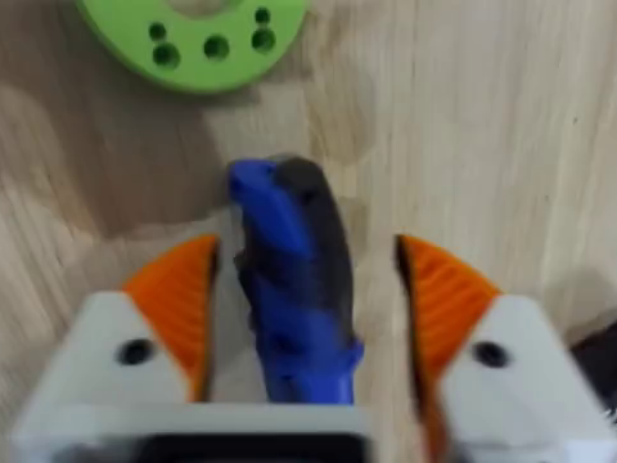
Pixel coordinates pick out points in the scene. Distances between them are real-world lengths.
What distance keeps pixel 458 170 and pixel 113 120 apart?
0.643 feet

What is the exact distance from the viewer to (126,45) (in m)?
0.16

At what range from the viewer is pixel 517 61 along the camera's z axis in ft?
0.89

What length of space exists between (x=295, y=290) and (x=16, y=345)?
0.13 metres

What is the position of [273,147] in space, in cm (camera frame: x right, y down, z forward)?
(-1.7, -4.1, 22.7)

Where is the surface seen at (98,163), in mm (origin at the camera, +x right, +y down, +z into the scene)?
(-88, -28, 195)

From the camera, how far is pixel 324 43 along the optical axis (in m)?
0.22

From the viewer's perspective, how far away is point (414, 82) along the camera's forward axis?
0.25 meters

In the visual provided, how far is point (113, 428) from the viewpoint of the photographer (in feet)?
0.35

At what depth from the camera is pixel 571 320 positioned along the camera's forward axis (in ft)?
1.38

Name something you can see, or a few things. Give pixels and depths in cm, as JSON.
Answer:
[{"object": "screwdriver", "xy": [291, 290], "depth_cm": 18.2}]

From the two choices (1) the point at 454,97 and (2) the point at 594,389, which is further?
(2) the point at 594,389

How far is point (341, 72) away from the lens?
8.90 inches

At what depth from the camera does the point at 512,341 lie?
13.5 cm

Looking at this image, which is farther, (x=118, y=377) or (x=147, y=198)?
(x=147, y=198)

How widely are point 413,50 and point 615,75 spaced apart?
0.553ft

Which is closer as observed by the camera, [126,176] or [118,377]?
[118,377]

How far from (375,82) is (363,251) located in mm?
97
